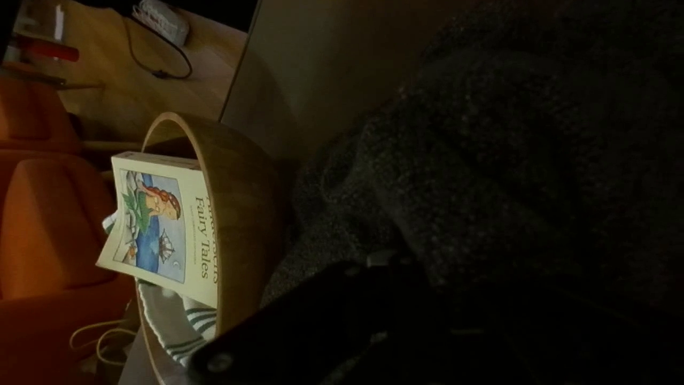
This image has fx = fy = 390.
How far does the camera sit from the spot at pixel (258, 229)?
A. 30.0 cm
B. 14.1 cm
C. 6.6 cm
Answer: A
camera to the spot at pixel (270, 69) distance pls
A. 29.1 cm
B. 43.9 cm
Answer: B
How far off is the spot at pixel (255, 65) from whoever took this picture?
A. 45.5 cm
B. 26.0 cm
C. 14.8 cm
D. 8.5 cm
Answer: A
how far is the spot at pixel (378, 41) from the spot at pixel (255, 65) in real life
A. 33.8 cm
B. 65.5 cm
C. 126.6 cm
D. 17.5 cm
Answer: D
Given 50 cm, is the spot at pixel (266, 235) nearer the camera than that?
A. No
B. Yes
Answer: B
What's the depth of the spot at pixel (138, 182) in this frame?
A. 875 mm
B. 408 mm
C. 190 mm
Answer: B
